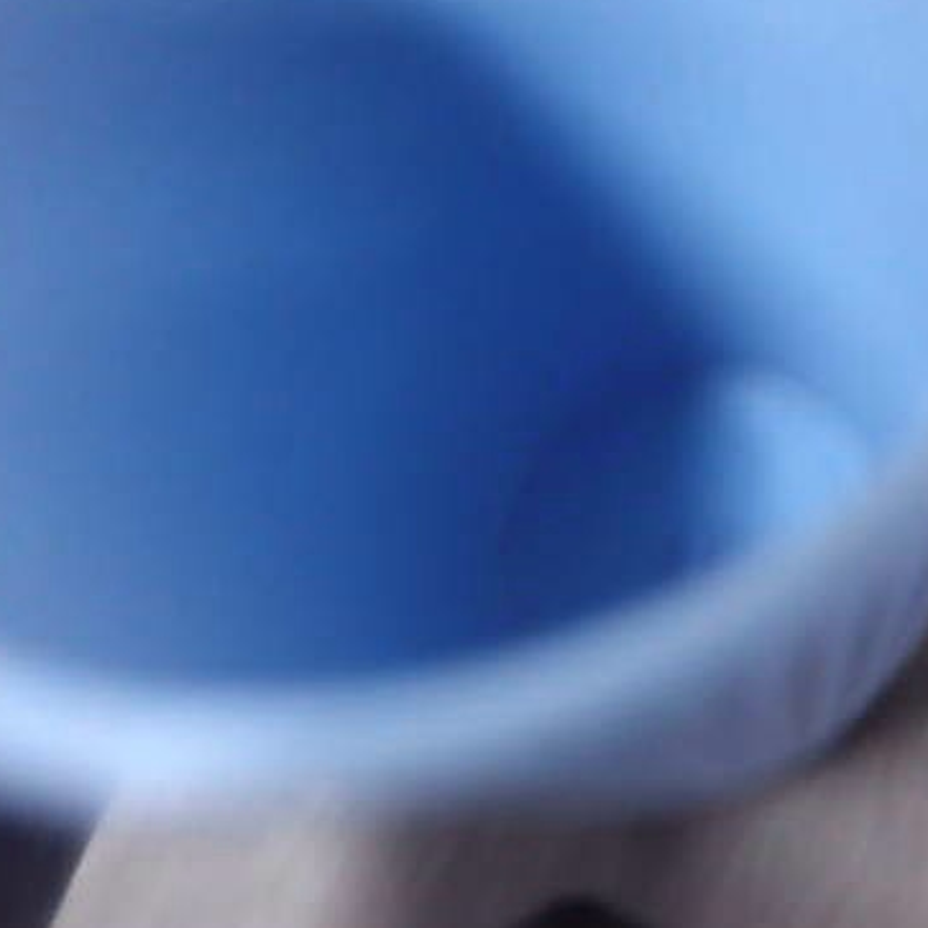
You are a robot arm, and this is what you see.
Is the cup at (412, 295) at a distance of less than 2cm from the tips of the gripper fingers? nope
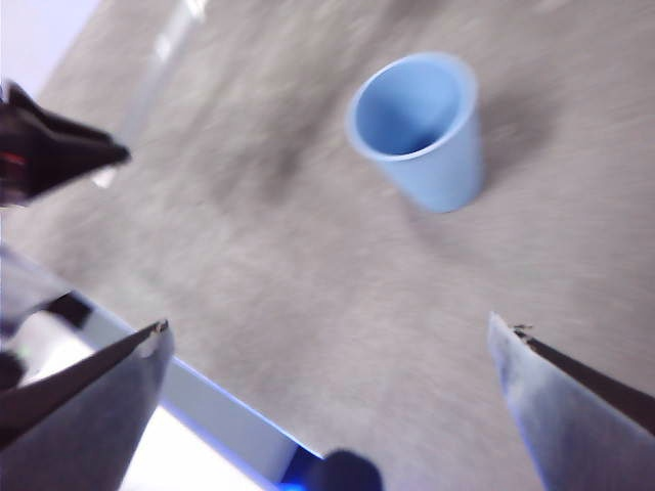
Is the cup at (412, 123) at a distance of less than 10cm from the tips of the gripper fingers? nope
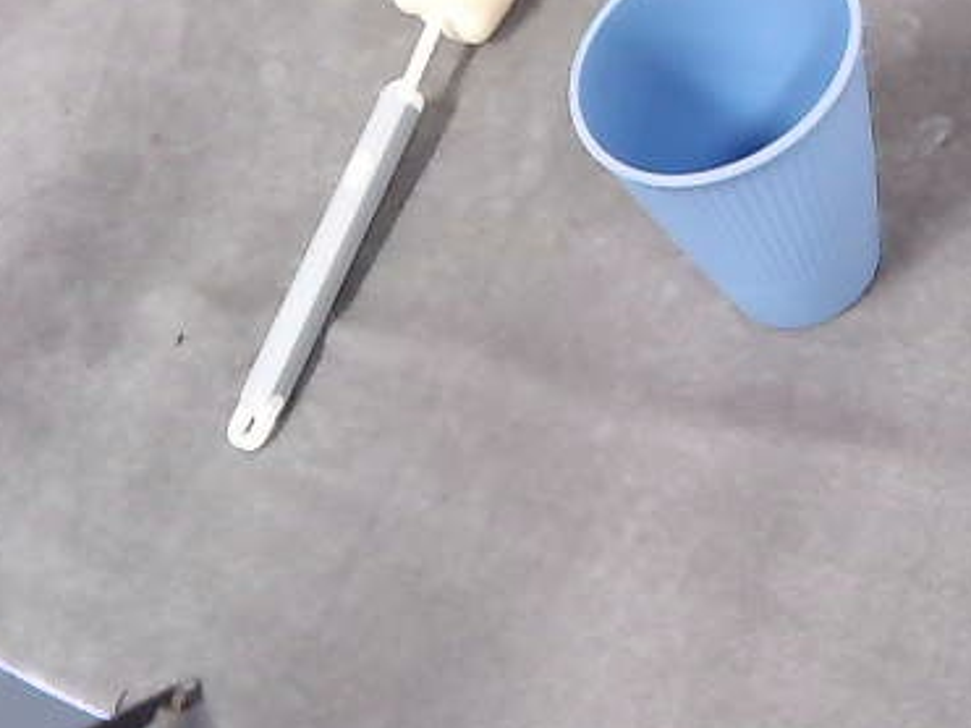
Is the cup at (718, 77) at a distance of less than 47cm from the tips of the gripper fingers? yep
